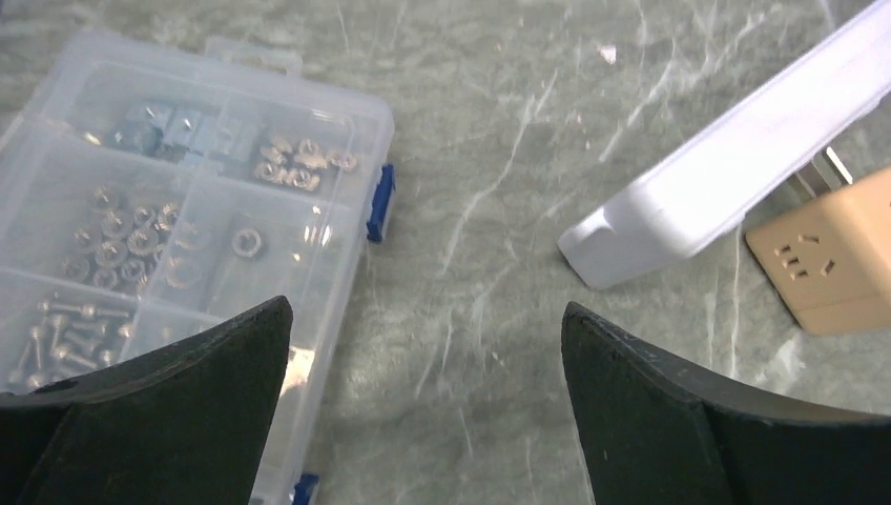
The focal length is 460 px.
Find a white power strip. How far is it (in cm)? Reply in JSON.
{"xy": [688, 200], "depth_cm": 14.5}
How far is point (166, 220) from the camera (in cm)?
18.7
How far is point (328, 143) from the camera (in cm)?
17.8
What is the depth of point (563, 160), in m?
0.235
